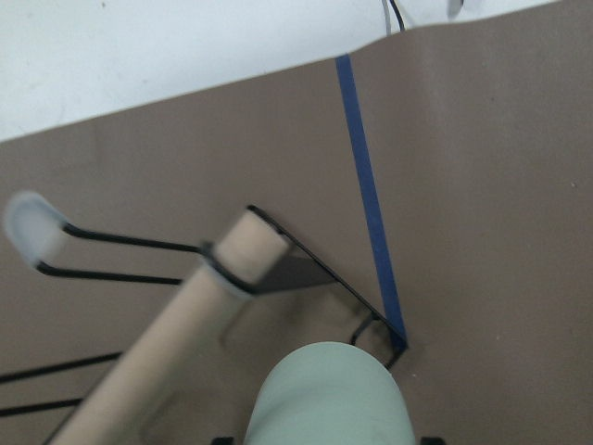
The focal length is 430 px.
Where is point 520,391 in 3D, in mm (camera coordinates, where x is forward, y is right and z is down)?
(255, 133, 99)

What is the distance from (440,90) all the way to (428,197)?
0.237ft

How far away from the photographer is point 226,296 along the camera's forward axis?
0.354ft

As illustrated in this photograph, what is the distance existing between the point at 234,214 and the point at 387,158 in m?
0.112

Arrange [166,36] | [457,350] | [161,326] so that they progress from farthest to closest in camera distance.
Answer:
[166,36] → [457,350] → [161,326]

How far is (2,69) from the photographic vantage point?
484mm

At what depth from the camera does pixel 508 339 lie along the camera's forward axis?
260 mm

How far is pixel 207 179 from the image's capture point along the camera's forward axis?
31.0cm

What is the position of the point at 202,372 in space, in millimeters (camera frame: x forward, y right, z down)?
(293, -64, 100)

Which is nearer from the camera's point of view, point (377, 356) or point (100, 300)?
point (377, 356)

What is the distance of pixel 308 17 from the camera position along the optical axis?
420mm

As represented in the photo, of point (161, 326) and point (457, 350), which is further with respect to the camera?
point (457, 350)

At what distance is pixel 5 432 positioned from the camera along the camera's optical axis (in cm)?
31.6

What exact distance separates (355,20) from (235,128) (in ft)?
0.622

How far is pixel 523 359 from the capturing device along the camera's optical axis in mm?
257

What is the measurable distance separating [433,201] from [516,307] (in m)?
0.081

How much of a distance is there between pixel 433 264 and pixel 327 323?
0.077 meters

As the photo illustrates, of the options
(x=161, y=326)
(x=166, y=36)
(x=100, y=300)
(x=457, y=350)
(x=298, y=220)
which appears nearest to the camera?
(x=161, y=326)

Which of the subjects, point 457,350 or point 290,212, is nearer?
point 457,350

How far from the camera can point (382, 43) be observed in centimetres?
29.5

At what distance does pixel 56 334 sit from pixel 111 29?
0.325 m

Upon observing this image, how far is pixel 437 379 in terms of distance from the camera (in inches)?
10.42

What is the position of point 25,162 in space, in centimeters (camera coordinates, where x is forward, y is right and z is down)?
(34.1, -21.5, -4.9)
